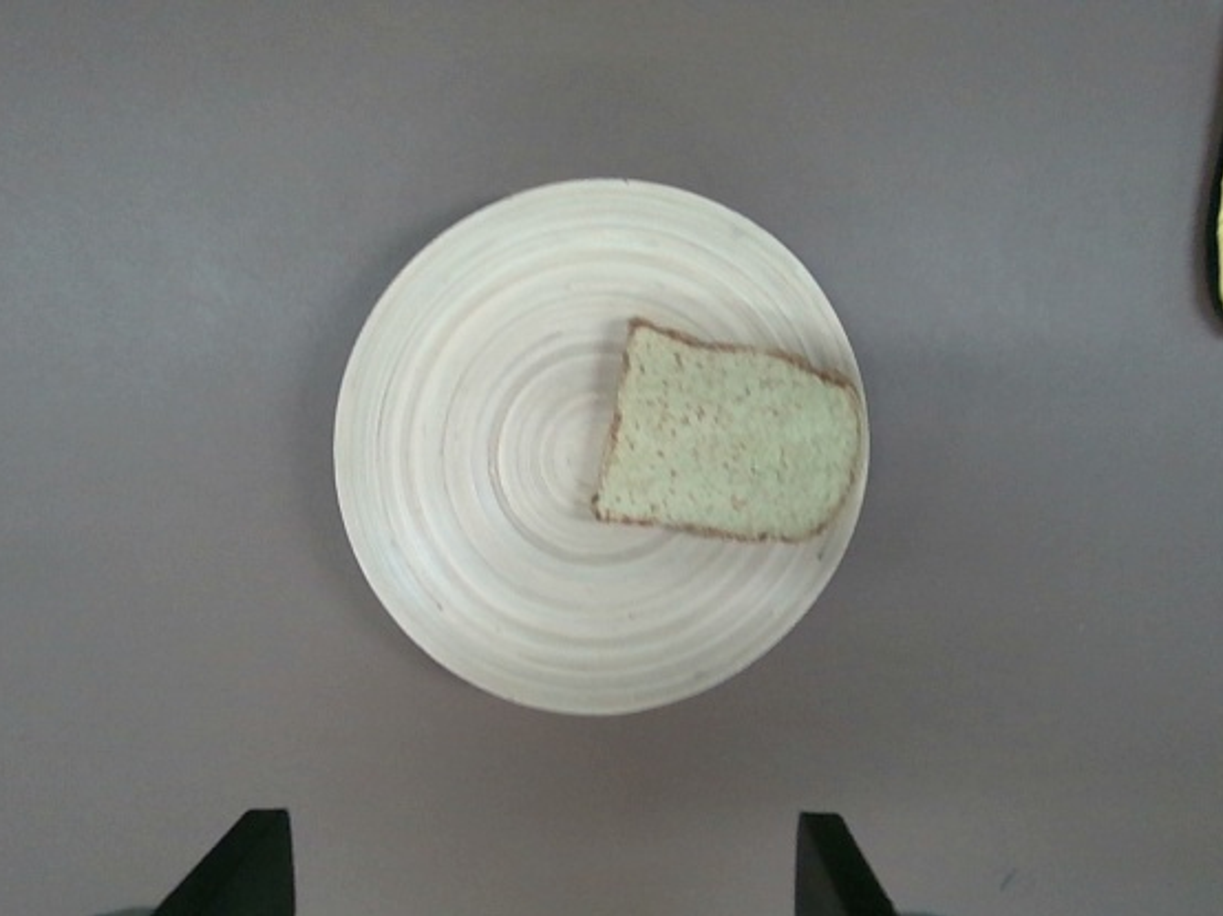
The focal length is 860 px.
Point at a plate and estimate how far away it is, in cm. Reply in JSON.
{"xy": [475, 398], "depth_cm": 48.8}
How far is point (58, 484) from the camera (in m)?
0.48
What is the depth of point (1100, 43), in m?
0.50
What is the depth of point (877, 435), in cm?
54.7
